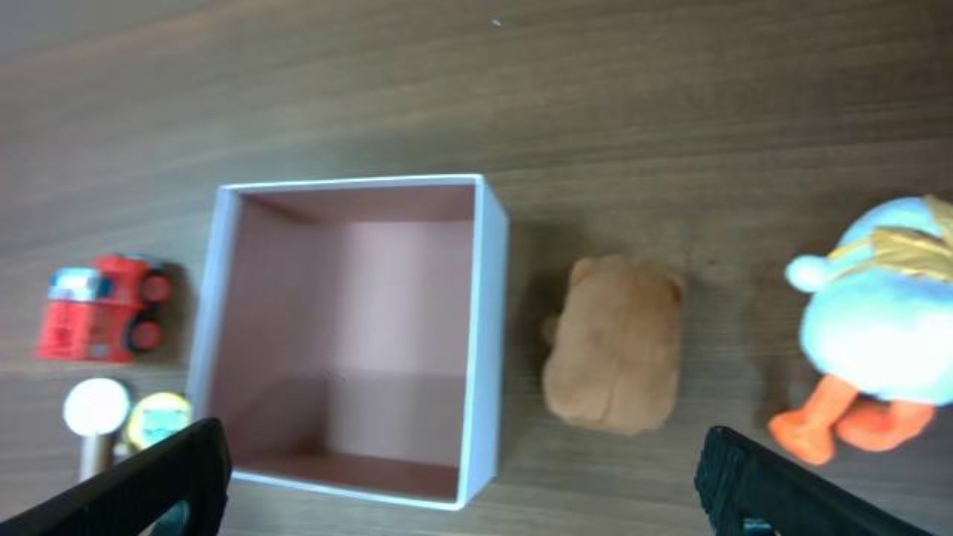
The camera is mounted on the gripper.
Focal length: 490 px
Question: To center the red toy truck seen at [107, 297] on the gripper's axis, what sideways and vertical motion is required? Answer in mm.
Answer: left 307 mm; down 119 mm

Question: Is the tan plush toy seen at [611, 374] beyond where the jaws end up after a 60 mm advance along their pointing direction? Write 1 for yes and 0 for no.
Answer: 1

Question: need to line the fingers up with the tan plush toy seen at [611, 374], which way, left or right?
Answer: right

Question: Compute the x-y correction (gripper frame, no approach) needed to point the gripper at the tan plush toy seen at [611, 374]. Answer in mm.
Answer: right 77 mm; down 96 mm

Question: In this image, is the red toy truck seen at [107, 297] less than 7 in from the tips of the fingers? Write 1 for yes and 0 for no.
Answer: 0

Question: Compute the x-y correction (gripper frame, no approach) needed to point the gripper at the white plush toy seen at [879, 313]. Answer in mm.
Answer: right 213 mm; down 56 mm

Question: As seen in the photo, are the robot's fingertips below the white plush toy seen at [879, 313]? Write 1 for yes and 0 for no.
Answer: 1

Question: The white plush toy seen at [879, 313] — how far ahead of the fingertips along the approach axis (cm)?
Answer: 14.8 cm

